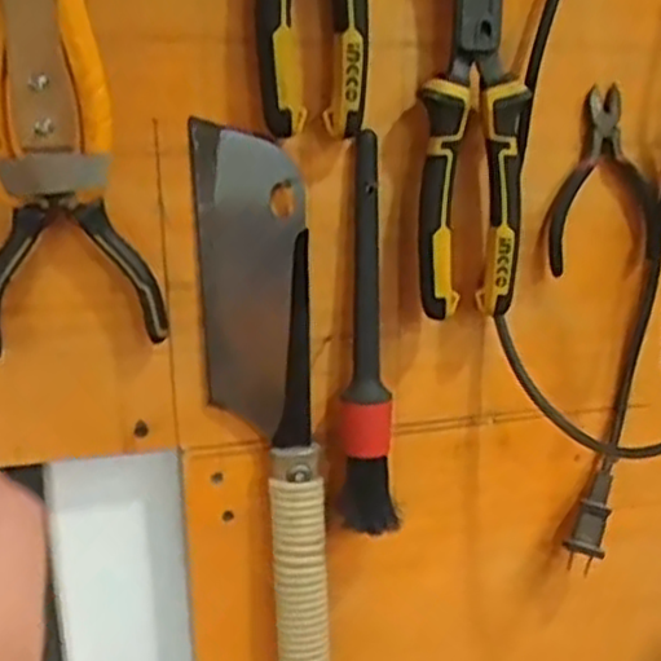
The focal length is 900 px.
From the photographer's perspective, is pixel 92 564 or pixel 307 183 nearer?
pixel 307 183

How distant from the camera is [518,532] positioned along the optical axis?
1.973 feet

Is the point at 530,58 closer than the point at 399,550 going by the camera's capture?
Yes

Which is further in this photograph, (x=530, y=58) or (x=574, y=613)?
(x=574, y=613)

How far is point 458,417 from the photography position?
0.559 meters

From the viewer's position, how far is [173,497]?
21.52 inches

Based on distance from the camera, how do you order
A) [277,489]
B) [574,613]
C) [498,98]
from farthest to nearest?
[574,613] > [277,489] > [498,98]

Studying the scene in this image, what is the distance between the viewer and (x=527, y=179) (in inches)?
20.56

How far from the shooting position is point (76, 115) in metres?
0.404

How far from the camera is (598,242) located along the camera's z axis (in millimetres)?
552

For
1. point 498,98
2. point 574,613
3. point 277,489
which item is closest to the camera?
point 498,98

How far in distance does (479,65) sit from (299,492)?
0.258m

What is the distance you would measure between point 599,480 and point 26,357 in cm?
36.5

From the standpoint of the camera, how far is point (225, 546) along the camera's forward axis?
546 millimetres

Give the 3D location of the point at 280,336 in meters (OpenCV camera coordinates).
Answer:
(-0.028, 0.004, 0.503)

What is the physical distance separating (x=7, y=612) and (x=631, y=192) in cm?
44.0

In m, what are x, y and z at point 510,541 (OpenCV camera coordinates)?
(0.122, 0.144, 0.603)

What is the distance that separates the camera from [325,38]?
470 mm

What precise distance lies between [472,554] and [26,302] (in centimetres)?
32.7

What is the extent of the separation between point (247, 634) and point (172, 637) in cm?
5.7

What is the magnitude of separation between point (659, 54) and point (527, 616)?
0.384 metres

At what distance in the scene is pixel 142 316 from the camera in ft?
1.575

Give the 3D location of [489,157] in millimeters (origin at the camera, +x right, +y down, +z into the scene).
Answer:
(88, -96, 496)
